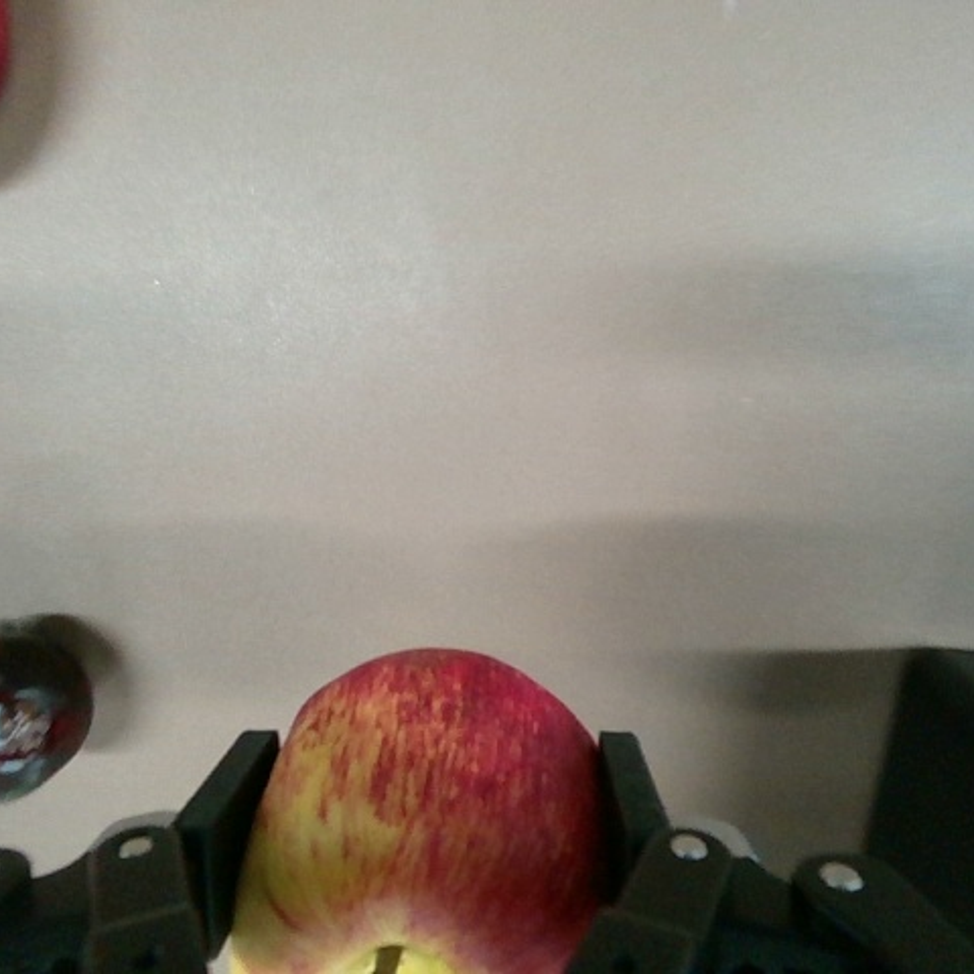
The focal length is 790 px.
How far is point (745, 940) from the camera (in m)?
0.10
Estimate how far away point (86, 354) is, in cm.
28.5
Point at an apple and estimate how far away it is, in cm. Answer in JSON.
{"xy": [427, 841], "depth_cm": 11.6}
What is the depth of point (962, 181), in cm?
25.0
